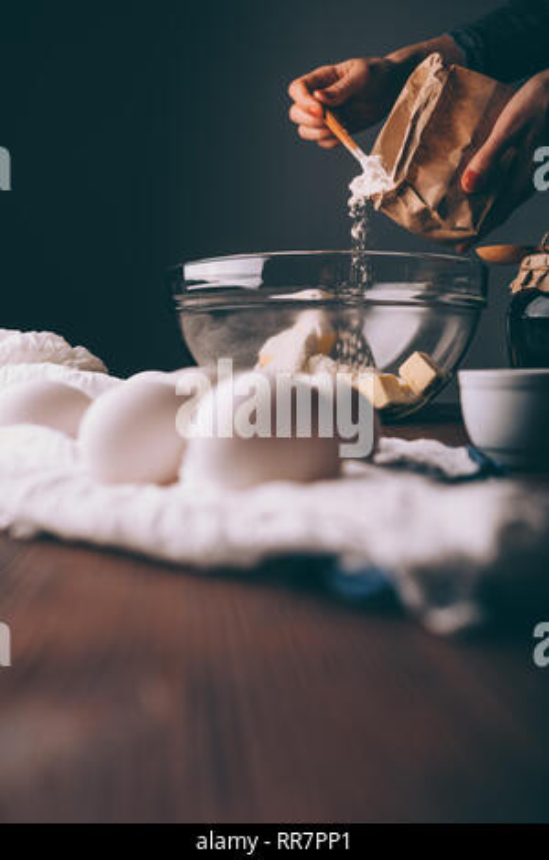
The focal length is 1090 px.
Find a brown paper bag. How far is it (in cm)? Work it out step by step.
Pixel: (440, 150)
Endpoints: (430, 238), (449, 66)
Span in pixels = √((449 - 430)² + (238 - 66)²) = 173 px
Real span ≈ 12.2 cm
Distance = focal length × real span / span in pixels = 1090 × 12.2 / 173 = 76.9 cm
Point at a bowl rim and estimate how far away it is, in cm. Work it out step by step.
Pixel: (344, 253)
Endpoints: (176, 264), (484, 264)
Span in pixels = 484 - 176 = 308 px
Real span ≈ 20.3 cm
Distance = focal length × real span / span in pixels = 1090 × 20.3 / 308 = 71.8 cm
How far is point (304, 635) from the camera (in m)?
0.370
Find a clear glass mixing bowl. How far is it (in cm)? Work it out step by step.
Pixel: (348, 306)
Endpoints: (176, 299), (480, 310)
Span in pixels = √((480 - 176)² + (310 - 299)²) = 304 px
Real span ≈ 19.9 cm
Distance = focal length × real span / span in pixels = 1090 × 19.9 / 304 = 71.4 cm
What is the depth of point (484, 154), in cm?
75.6
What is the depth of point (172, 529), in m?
0.401
